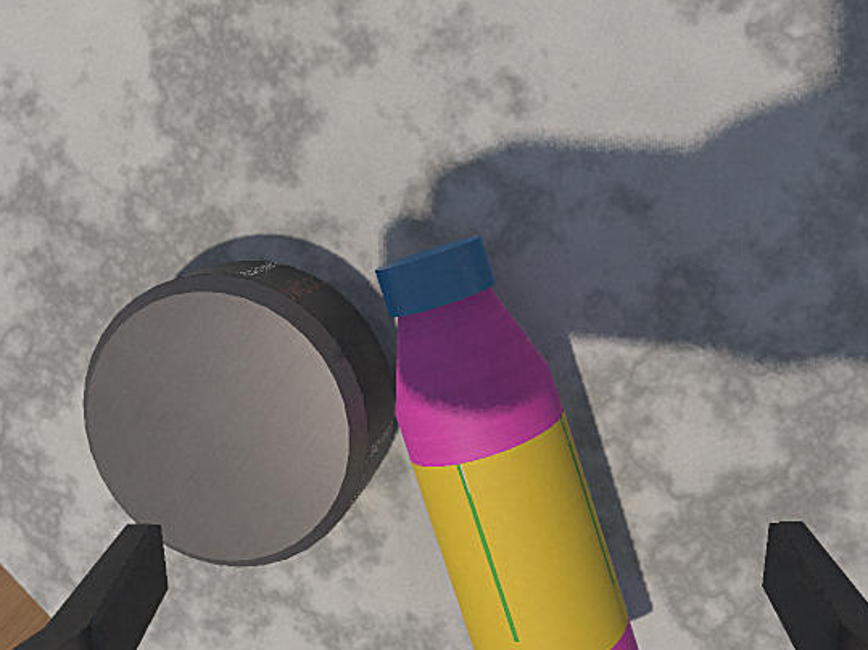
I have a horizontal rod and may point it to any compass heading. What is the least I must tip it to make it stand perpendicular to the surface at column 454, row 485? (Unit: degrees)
72
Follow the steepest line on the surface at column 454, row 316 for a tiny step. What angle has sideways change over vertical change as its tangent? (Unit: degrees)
61
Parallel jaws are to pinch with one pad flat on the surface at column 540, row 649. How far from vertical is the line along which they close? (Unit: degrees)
4
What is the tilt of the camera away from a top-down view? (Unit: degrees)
18
